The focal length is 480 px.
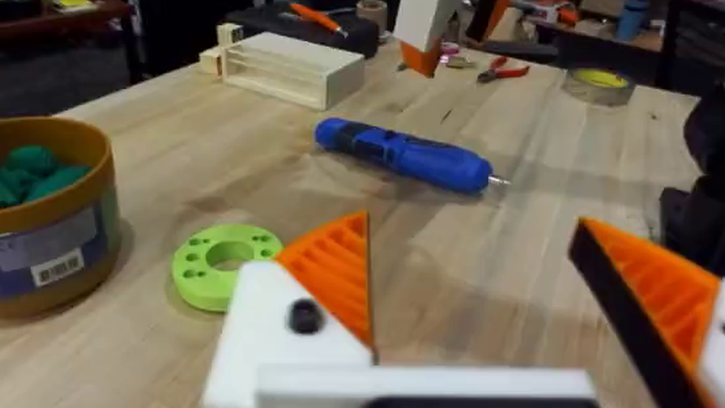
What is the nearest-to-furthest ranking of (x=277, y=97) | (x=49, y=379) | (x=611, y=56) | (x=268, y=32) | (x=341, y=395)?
1. (x=341, y=395)
2. (x=49, y=379)
3. (x=277, y=97)
4. (x=268, y=32)
5. (x=611, y=56)

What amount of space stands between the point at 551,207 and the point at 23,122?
49.4 centimetres

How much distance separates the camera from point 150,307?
361mm

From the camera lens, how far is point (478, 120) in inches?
26.94

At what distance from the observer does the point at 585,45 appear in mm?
1857

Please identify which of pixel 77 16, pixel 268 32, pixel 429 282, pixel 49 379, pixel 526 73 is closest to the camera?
pixel 49 379

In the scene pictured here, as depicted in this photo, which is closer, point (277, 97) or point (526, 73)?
point (277, 97)

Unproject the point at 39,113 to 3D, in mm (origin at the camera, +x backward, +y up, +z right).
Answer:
(-2443, 462, -1649)

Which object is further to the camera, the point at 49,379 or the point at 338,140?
the point at 338,140

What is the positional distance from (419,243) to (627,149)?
1.221ft

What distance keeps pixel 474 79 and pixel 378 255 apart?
0.504 metres

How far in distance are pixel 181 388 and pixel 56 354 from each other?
92mm

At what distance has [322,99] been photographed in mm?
667

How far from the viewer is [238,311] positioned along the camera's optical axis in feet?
0.434

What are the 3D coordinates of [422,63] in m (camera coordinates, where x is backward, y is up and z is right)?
(-0.404, 0.118, 0.050)

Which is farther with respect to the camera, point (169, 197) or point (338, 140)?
point (338, 140)

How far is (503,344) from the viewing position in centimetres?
36.0

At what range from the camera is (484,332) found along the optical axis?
367mm

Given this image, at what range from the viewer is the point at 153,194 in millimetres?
480

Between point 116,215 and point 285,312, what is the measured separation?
0.971 feet

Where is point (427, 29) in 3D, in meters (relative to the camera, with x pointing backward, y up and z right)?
(-0.372, 0.134, 0.050)

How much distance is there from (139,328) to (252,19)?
2.027 feet

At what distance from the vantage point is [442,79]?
812 mm
